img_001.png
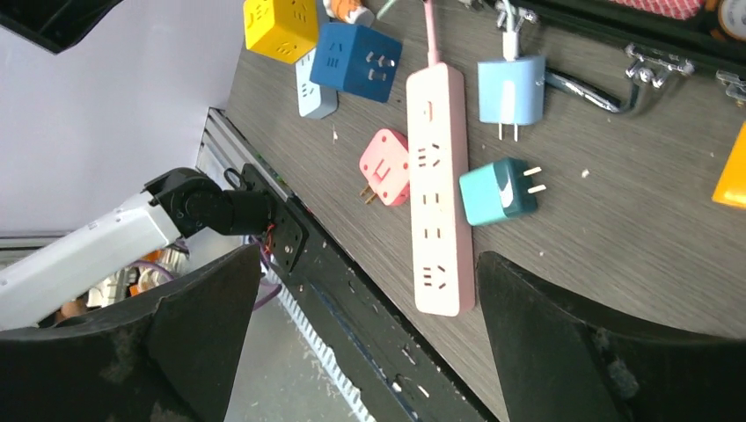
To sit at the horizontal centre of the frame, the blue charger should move left.
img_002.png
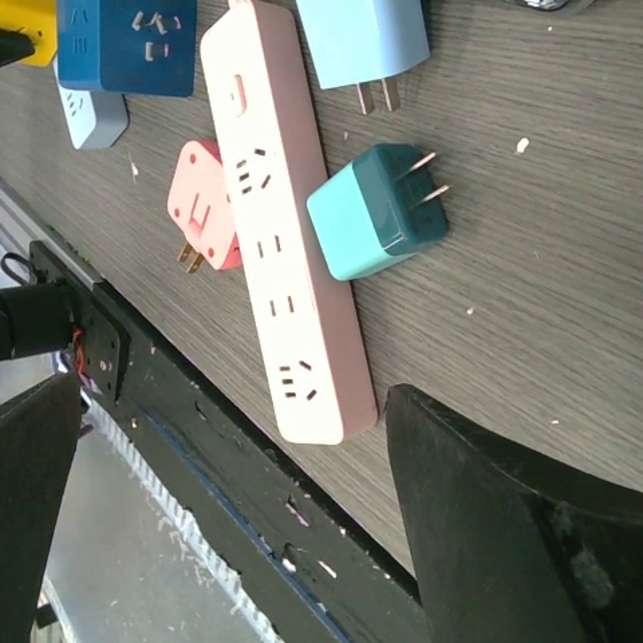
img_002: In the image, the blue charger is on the left.
